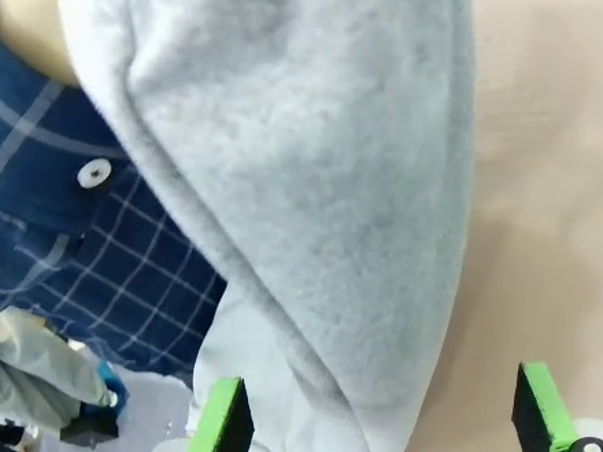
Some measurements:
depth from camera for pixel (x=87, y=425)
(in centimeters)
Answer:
182.9 centimeters
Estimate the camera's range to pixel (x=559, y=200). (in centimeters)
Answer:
42.9 centimeters
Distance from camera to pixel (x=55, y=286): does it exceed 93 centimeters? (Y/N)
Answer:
N
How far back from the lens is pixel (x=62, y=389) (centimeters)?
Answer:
181.4 centimeters
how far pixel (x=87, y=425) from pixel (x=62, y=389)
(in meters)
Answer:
0.181 meters
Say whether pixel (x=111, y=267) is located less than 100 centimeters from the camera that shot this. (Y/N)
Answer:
Y
